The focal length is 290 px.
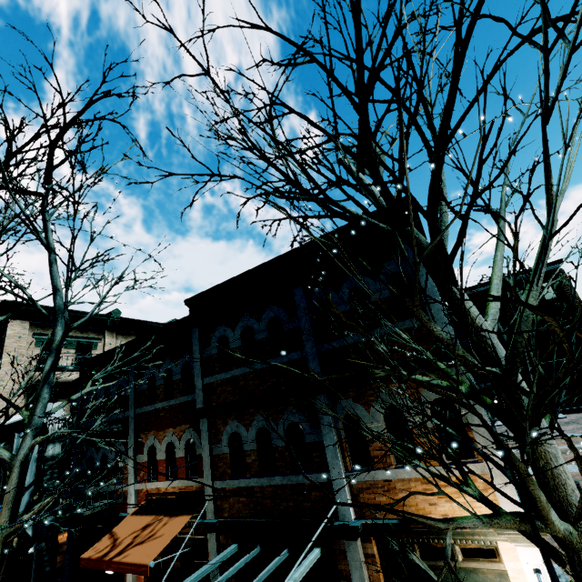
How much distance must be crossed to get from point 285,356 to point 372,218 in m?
5.35

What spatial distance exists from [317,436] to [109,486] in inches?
369

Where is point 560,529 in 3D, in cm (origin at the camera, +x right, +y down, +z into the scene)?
(190, 168, 205)

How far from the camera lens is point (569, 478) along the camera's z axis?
2205 millimetres

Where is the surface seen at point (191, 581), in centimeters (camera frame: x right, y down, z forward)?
(-205, 598, 599)

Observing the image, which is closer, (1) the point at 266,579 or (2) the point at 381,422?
(2) the point at 381,422

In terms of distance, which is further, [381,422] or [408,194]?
[381,422]

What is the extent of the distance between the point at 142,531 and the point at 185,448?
2.24 metres

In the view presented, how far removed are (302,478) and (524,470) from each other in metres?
6.29

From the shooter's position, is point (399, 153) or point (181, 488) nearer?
point (399, 153)

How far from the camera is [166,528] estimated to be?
7.96 metres

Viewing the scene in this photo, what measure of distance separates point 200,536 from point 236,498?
2459mm

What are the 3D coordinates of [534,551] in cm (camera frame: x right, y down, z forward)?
(381, 408, 455)

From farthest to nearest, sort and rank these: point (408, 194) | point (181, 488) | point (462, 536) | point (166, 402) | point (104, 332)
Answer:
1. point (104, 332)
2. point (166, 402)
3. point (181, 488)
4. point (462, 536)
5. point (408, 194)

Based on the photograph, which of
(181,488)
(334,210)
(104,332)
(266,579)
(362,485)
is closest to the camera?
(334,210)

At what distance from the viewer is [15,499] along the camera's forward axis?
625cm

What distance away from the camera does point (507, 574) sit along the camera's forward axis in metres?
4.90

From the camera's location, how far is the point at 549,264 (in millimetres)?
32312

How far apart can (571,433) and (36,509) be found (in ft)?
105

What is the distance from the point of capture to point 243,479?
25.1 feet

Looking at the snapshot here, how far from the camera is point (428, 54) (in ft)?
11.8

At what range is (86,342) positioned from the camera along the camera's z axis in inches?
765

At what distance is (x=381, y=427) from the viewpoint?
6191mm
